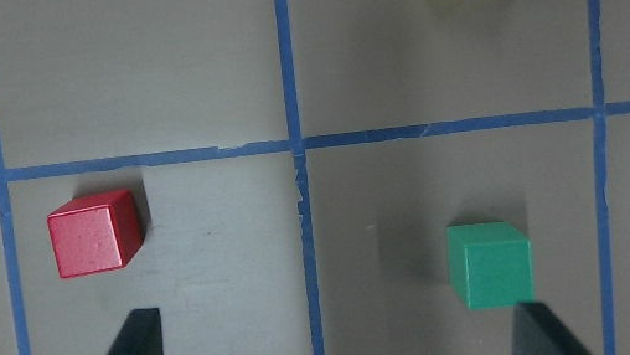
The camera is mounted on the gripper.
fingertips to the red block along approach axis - 24.3 cm
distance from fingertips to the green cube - 29.1 cm
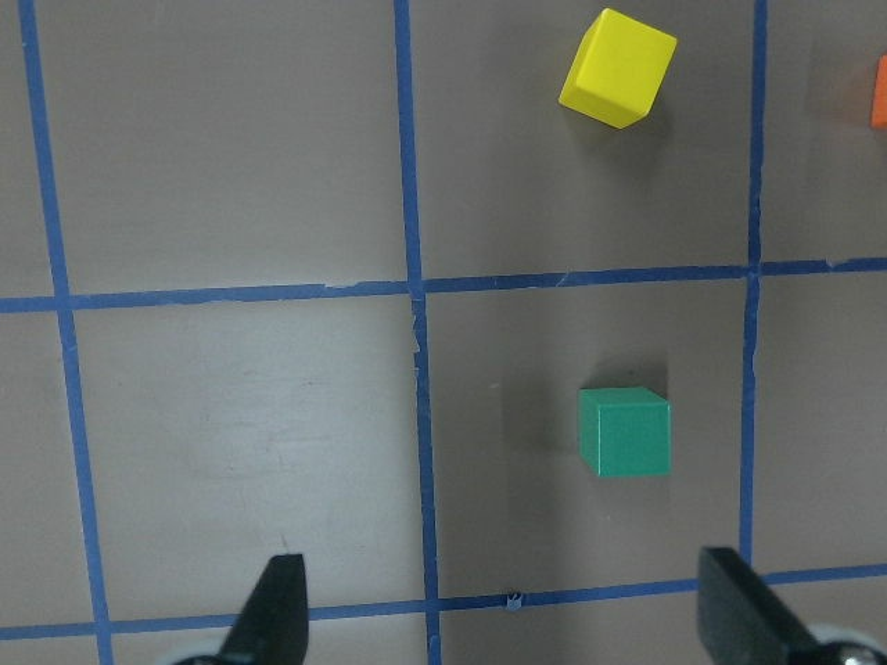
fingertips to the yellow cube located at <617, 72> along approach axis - 25.0 cm
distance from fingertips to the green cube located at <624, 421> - 27.5 cm
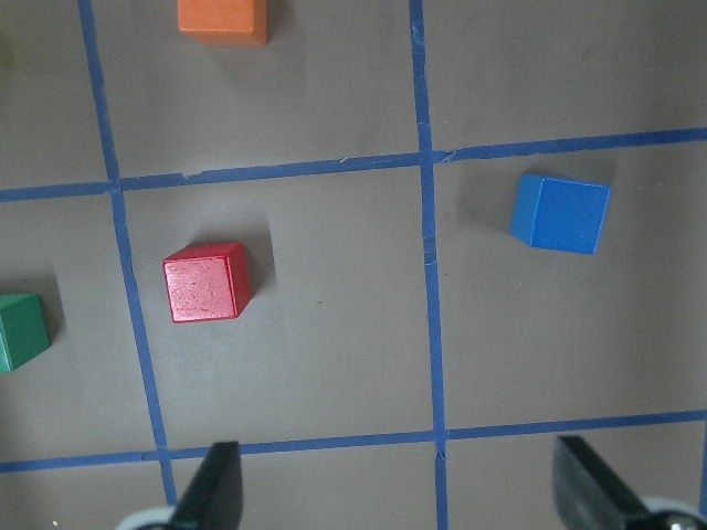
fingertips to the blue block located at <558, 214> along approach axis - 20.2 cm
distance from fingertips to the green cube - 36.2 cm
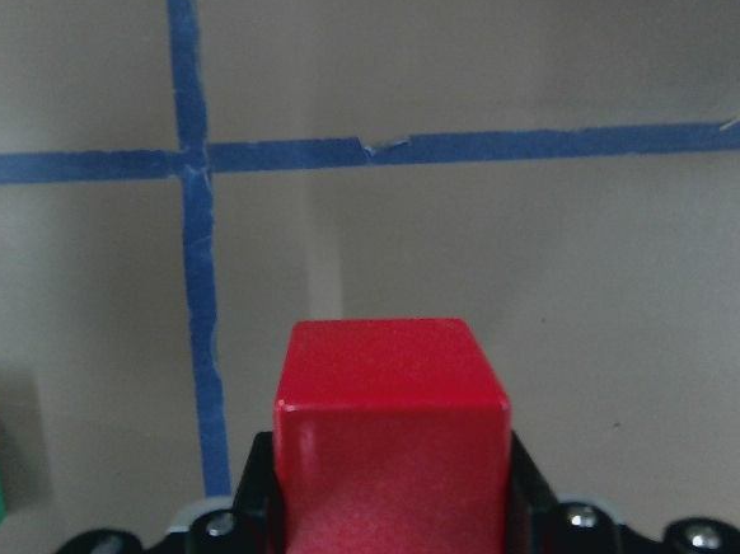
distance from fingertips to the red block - 4.2 cm
